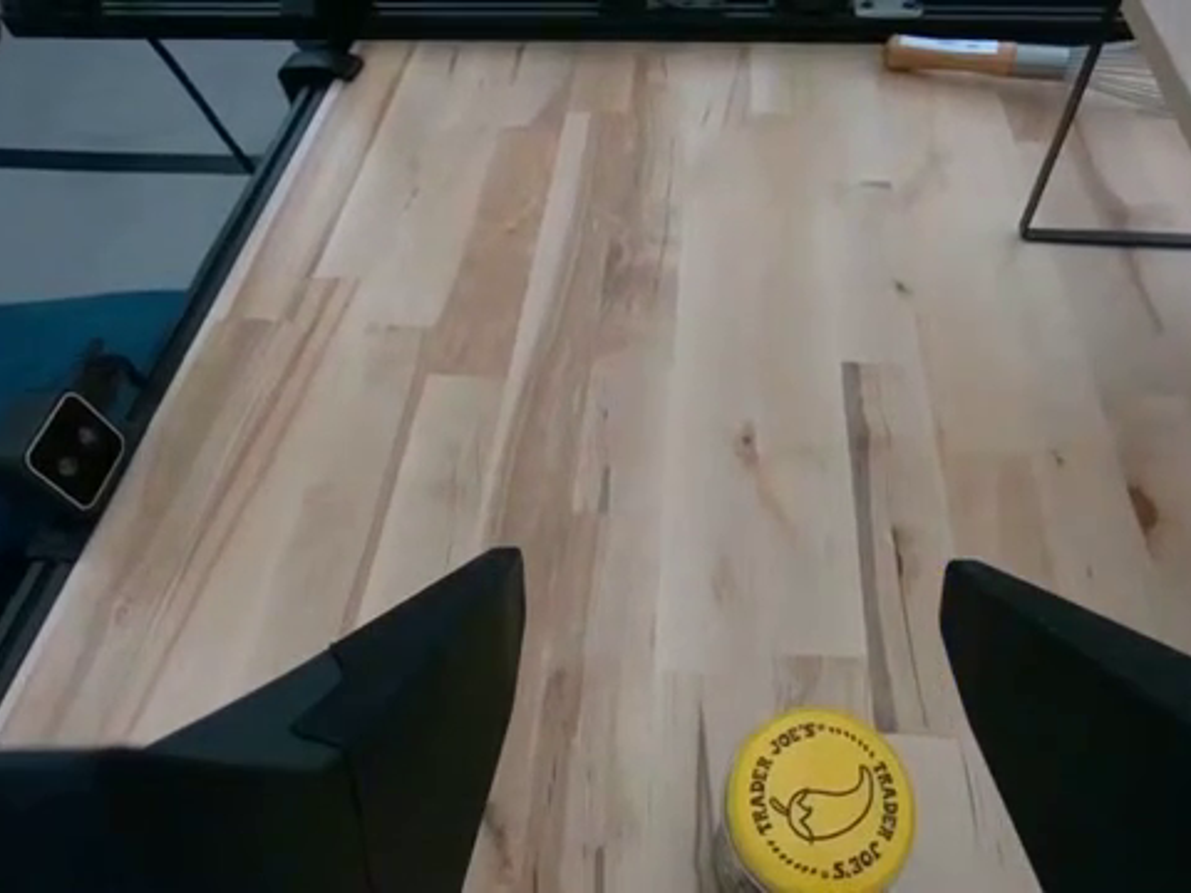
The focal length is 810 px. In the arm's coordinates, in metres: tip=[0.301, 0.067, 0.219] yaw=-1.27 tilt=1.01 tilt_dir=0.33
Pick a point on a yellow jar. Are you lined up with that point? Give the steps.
Yellow jar: at (817, 834)
Where the gripper would land if lowered vertically: (727, 812)
Offset right in the picture ≈ 0.022 m
Offset up in the picture ≈ -0.006 m
Picture right, in the arm's axes = (cos(yaw), sin(yaw)) = (cos(-1.27), sin(-1.27)) = (0.296, -0.955)
Picture up, in the arm's axes = (-sin(yaw), cos(yaw)) = (0.955, 0.296)
Move = offset right × picture right + offset up × picture up = 0.022 × (0.296, -0.955) + (-0.006) × (0.955, 0.296) = (0.001, -0.023) m
New position = tip + move = (0.301, 0.067) + (0.001, -0.023) = (0.302, 0.044) m
Distance to move = √(0.001² + (-0.023)²) = 0.023 m
Lined up (within 0.02 m)? 0.023 ≥ 0.02, so no
